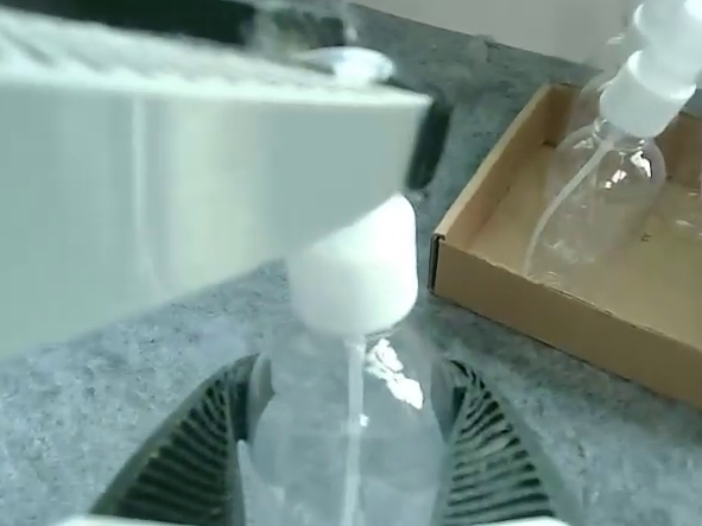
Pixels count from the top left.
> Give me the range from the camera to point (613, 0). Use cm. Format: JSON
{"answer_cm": 37.5}
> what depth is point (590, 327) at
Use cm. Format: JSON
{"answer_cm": 21.6}
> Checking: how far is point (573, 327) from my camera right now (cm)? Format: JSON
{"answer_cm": 22.3}
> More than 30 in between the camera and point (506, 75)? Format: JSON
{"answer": false}
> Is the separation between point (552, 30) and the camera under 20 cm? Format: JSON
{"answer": false}
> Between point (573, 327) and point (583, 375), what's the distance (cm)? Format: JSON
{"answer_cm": 2.5}
